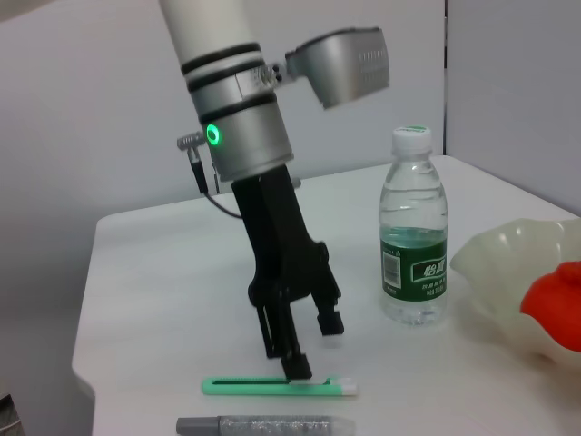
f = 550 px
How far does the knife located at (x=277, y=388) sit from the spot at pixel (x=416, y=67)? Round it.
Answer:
26 inches.
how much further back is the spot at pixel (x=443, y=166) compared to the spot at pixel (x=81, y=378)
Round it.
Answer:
17 inches.
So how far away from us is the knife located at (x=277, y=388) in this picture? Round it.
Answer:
17 inches.
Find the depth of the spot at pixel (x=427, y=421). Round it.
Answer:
16 inches.
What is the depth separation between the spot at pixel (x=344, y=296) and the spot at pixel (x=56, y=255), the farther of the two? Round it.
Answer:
13 inches.
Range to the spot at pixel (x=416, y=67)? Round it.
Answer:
36 inches.
